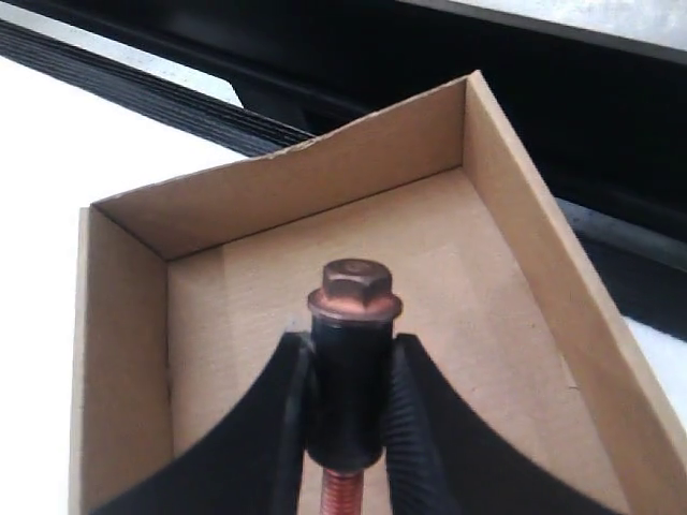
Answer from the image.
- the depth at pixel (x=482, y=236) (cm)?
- 20.0 centimeters from the camera.
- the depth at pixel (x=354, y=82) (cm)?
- 24.5 centimeters from the camera.
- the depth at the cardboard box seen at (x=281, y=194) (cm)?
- 20.4 centimeters from the camera.
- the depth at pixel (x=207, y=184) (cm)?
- 19.2 centimeters from the camera.
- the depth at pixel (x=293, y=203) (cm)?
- 20.9 centimeters from the camera.
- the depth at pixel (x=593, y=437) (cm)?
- 16.0 centimeters from the camera.
